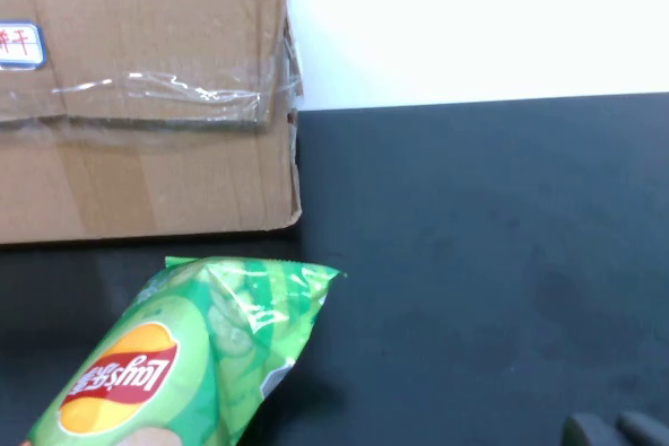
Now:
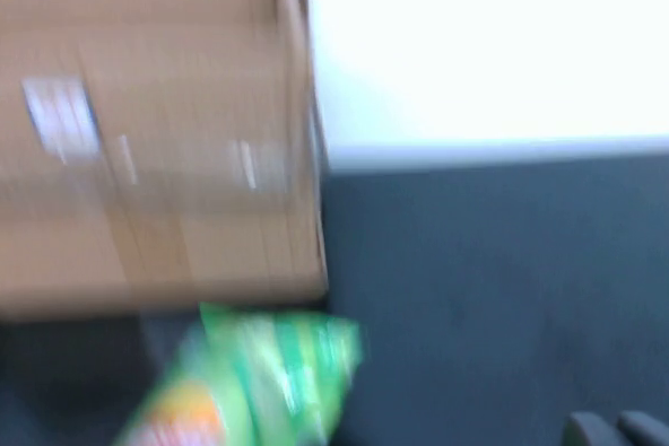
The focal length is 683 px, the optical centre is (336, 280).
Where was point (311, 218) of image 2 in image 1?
[281, 147]
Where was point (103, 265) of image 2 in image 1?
[54, 200]
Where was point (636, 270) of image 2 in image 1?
[629, 207]
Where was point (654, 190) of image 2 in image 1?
[647, 128]
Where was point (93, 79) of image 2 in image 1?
out of view
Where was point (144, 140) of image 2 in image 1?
[92, 51]
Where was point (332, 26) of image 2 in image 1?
out of view
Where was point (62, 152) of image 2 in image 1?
[3, 66]
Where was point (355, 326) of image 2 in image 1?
[329, 265]
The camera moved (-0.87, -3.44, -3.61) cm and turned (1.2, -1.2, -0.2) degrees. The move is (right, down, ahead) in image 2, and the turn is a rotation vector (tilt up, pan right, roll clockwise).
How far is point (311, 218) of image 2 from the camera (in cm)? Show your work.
In image 1: (281, 147)
Lens distortion: small
With the camera's turn undone = (281, 147) rotated by (-1.2, 1.2, 0.2) degrees = (296, 162)
Parallax in y = 162 − 218 = -56 px
Pixels from centre = 162 − 280 = -118 px
Depth = (focal length × move down − pixels from centre × move ahead) / parallax = (683 × (-3.44) − (-118) × (-3.61)) / (-56) = (-2349.52 − 425.98) / (-56) = -2775.5 / (-56) = 49.6 cm
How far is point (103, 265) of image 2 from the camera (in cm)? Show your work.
In image 1: (54, 200)
Lens distortion: small
With the camera's turn undone = (54, 200) rotated by (-1.2, 1.2, 0.2) degrees = (71, 214)
Parallax in y = 214 − 265 = -51 px
Pixels from centre = 214 − 280 = -66 px
Depth = (focal length × move down − pixels from centre × move ahead) / parallax = (683 × (-3.44) − (-66) × (-3.61)) / (-51) = (-2349.52 − 238.26) / (-51) = -2587.78 / (-51) = 50.7 cm
